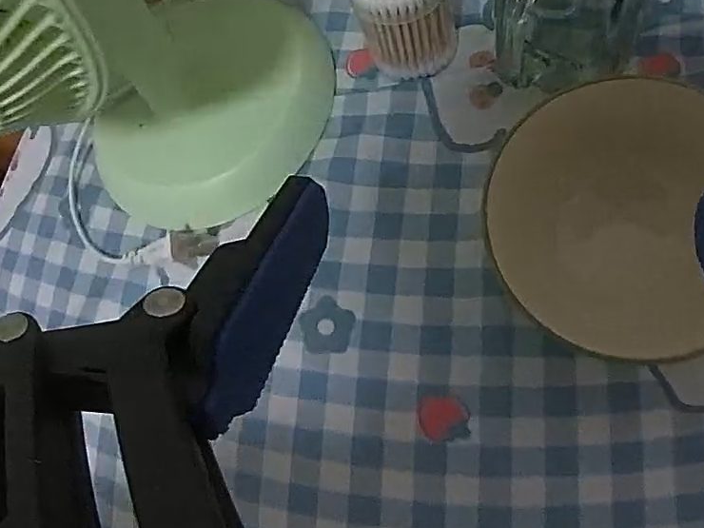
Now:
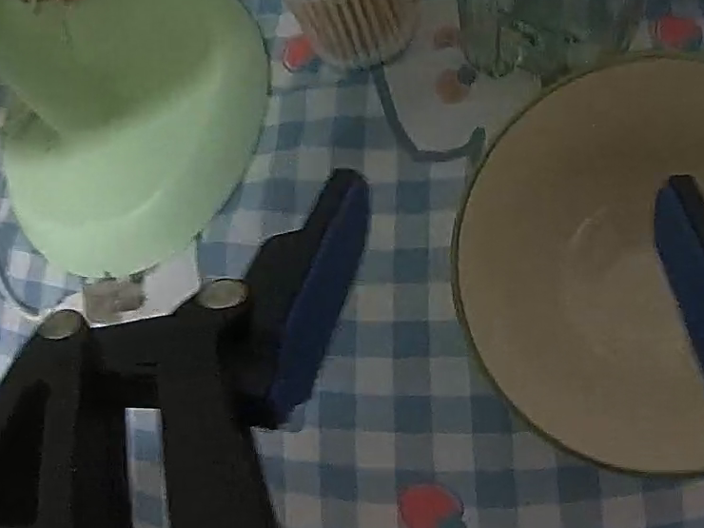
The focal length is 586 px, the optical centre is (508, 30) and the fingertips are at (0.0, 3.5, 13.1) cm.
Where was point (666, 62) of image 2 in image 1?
[644, 82]
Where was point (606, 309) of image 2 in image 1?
[593, 257]
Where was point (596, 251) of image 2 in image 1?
[585, 219]
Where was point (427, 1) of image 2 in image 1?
[467, 30]
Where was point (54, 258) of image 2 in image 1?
[136, 213]
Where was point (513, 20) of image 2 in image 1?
[533, 48]
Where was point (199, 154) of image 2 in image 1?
[276, 135]
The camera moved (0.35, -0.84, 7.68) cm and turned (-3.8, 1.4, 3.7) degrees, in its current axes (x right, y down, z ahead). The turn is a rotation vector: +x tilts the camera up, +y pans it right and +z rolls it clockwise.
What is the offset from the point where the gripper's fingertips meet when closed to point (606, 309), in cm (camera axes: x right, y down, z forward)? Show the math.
Match in image 1: (593, 257)
Lens distortion: too large to triangulate
Depth ≈ 17.1 cm
Right of the camera ≈ 3.1 cm
Down from the camera ≈ 9.0 cm
From the fingertips = (right, down, depth) - fingertips = (3.1, 9.0, 17.1) - (0.0, 3.5, 13.1) = (3.1, 5.5, 4.0) cm
Between the fingers? no
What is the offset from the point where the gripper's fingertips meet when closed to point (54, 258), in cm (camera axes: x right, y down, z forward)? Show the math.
Match in image 1: (136, 213)
Lens distortion: too large to triangulate
Depth ≈ 20.2 cm
Right of the camera ≈ -21.8 cm
Down from the camera ≈ 11.0 cm
From the fingertips = (right, down, depth) - fingertips = (-21.8, 11.0, 20.2) - (0.0, 3.5, 13.1) = (-21.8, 7.5, 7.1) cm
Between the fingers? no
